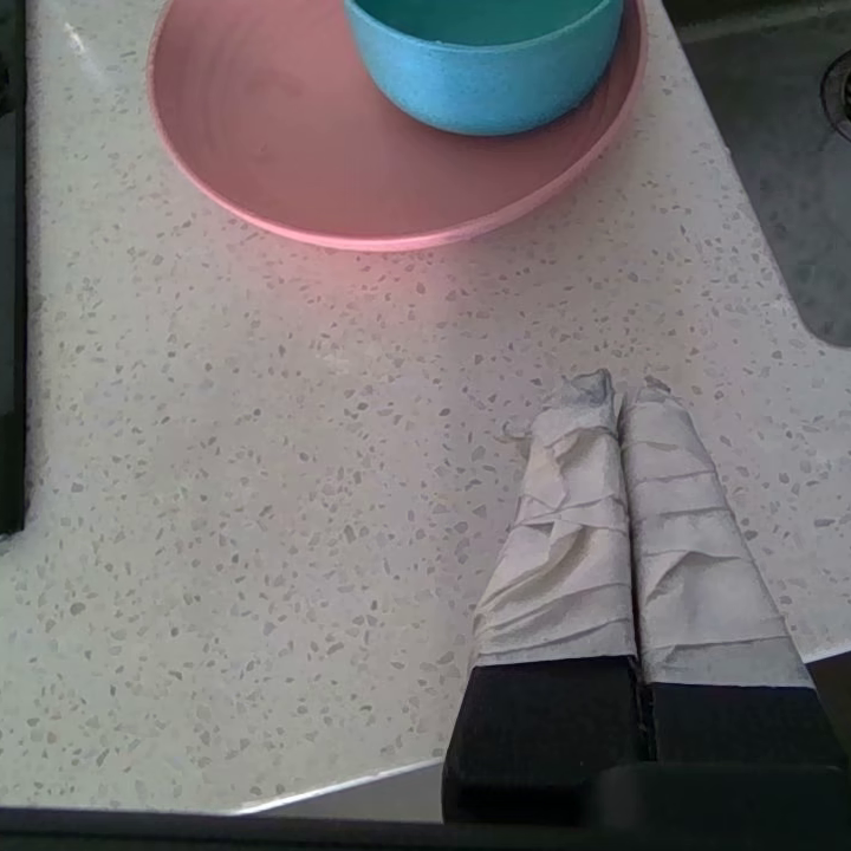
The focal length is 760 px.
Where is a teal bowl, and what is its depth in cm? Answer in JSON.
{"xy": [488, 66], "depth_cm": 26.8}
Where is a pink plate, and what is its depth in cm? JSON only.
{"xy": [293, 143], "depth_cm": 31.6}
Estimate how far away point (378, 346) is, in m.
0.292
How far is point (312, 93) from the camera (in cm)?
32.9
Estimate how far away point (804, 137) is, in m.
0.319
